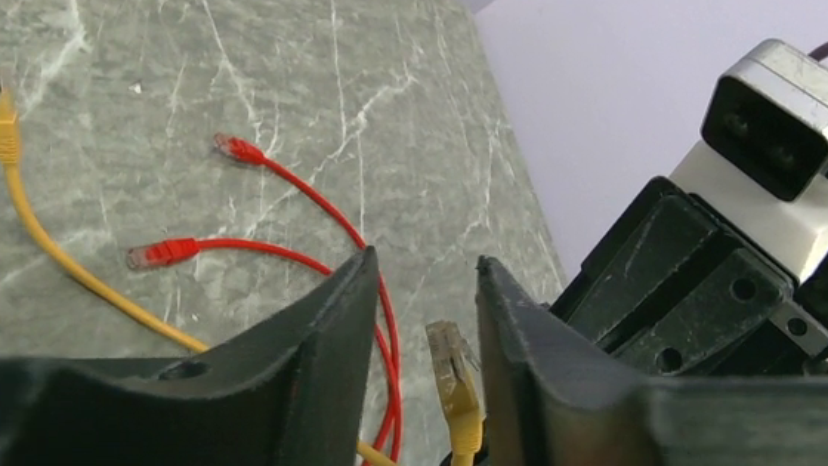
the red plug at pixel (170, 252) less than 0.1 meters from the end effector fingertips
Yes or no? No.
